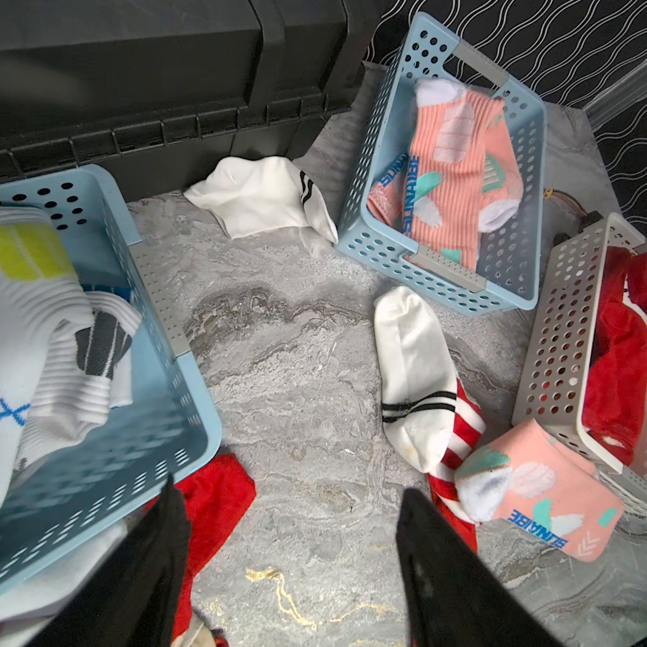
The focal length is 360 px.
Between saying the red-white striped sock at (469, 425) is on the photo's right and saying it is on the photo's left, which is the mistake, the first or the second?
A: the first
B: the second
B
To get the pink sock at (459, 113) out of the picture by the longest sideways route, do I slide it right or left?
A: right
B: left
B
